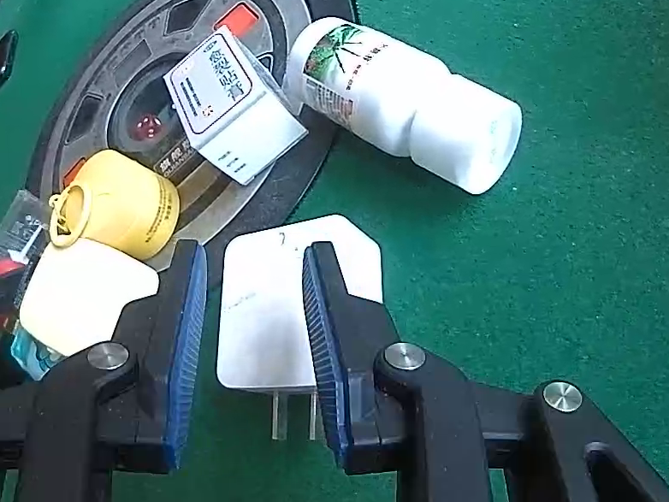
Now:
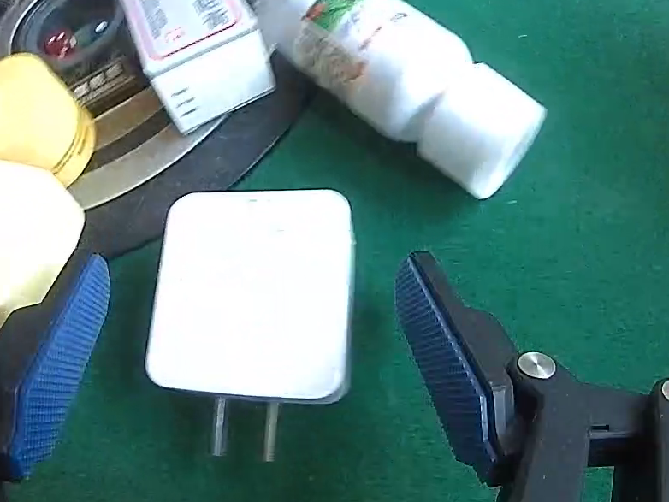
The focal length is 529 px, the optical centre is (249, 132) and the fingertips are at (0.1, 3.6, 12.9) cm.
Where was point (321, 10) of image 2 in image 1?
[313, 64]
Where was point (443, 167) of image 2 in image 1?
[437, 173]
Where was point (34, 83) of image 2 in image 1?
[115, 173]
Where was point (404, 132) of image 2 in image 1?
[398, 151]
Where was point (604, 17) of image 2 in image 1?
out of view
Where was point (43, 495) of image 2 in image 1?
[170, 486]
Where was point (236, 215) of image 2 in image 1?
[271, 245]
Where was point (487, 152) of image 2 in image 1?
[462, 154]
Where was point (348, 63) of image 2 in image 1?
[341, 104]
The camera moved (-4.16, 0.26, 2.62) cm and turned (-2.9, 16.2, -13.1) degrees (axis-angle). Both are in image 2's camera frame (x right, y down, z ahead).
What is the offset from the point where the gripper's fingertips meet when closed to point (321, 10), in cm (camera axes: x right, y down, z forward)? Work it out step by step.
In image 1: (313, 64)
Lens distortion: small
Corrected for the turn = (313, 64) rotated by (2.9, -16.2, 13.1) degrees = (181, 36)
Parallax in x = 181 - 321 = -140 px
Pixels from centre = 181 - 249 = -68 px
Depth = (focal length * move right - pixels from centre * move ahead) / parallax = (529 * (-4.16) - (-68) * 2.62) / (-140) = (-2200.64 - (-178.16)) / (-140) = -2022.48 / (-140) = 14.4 cm
Right of the camera = (x - centre x) * depth / focal length = (321 - 249) * 14.4 / 529 = 2.0 cm
Down from the camera = (y - centre y) * depth / focal length = (10 - 132) * 14.4 / 529 = -3.3 cm
From the fingertips = (right, down, depth) - fingertips = (2.0, -3.3, 14.4) - (0.1, 3.6, 12.9) = (1.9, -6.9, 1.5) cm
Between the fingers? no
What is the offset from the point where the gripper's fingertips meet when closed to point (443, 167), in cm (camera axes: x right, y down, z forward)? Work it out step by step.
In image 1: (437, 173)
Lens distortion: small
Corrected for the turn = (437, 173) rotated by (2.9, -16.2, 13.1) degrees = (271, 167)
Parallax in x = 271 - 443 = -172 px
Pixels from centre = 271 - 249 = 22 px
Depth = (focal length * move right - pixels from centre * move ahead) / parallax = (529 * (-4.16) - 22 * 2.62) / (-172) = (-2200.64 - 57.64) / (-172) = -2258.28 / (-172) = 13.1 cm
Right of the camera: about 5.1 cm
Down from the camera: about 0.9 cm
From the fingertips = (right, down, depth) - fingertips = (5.1, 0.9, 13.1) - (0.1, 3.6, 12.9) = (5.0, -2.7, 0.2) cm
Between the fingers? no
